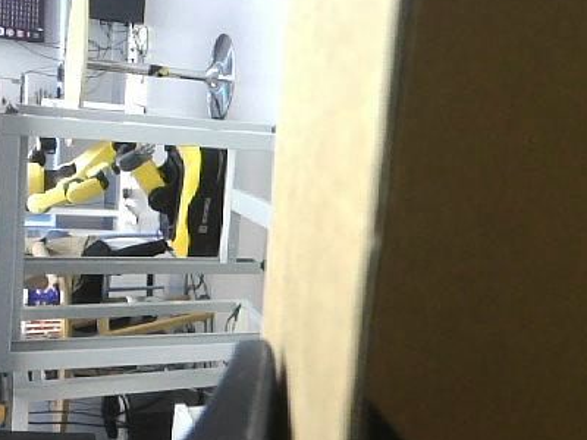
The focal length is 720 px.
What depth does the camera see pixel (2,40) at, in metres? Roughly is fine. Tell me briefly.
The camera sees pixel (2,40) at a depth of 4.43 m.
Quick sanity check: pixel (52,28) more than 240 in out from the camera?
no
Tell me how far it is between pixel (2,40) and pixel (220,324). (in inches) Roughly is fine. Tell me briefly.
The straight-line distance between pixel (2,40) and pixel (220,324) is 104 in.
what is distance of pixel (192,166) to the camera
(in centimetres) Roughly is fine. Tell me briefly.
Pixel (192,166) is at a depth of 239 cm.
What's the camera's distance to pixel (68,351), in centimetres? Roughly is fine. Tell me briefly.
The distance between the lens and pixel (68,351) is 170 cm.
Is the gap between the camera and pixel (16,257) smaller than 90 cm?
no
